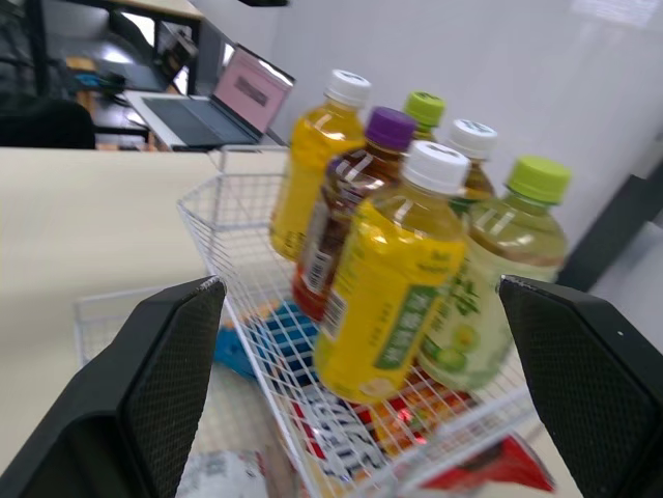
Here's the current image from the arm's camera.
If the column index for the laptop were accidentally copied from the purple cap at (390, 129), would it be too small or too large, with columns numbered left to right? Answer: too large
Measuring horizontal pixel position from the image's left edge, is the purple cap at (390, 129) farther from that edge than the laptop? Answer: yes
